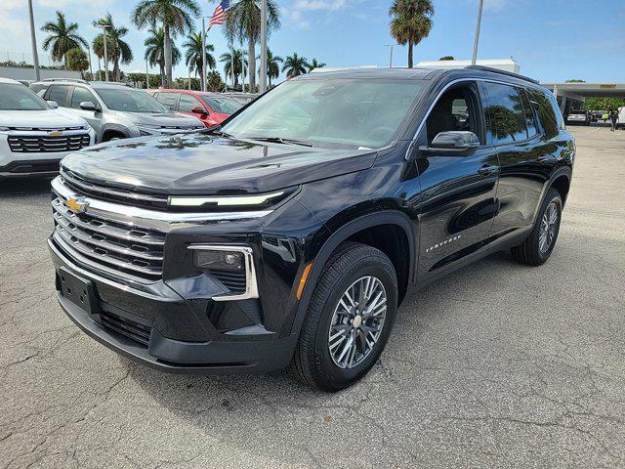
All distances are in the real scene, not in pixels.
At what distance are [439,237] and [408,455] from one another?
151 cm

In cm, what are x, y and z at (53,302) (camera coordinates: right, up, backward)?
(-206, -54, -396)

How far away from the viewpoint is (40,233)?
19.3 ft

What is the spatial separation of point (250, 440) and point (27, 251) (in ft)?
12.8

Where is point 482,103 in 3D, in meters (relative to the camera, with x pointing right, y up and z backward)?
(1.35, 1.04, -3.97)

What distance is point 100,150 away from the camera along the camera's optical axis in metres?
2.99

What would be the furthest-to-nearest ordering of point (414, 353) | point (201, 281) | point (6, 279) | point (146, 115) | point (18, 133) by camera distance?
point (146, 115) > point (18, 133) > point (6, 279) > point (414, 353) > point (201, 281)

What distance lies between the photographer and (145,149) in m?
2.98

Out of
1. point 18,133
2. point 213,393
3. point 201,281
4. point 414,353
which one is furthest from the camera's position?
point 18,133

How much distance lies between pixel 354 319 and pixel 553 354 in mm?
1606

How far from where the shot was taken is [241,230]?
2223mm

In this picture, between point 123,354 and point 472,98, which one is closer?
point 123,354

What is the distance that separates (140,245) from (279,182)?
2.34 feet

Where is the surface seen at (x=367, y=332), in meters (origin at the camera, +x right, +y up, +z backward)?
(0.32, -0.57, -2.92)

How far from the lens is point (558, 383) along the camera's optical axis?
3.07 metres

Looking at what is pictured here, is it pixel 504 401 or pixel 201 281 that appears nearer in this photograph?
pixel 201 281

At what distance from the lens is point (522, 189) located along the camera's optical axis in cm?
446

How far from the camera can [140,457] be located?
2318mm

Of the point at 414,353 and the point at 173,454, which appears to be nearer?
the point at 173,454

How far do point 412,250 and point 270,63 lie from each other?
7574cm

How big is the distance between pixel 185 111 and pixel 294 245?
1192 centimetres

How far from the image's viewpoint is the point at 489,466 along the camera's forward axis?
2320mm

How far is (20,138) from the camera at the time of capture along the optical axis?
7664 mm
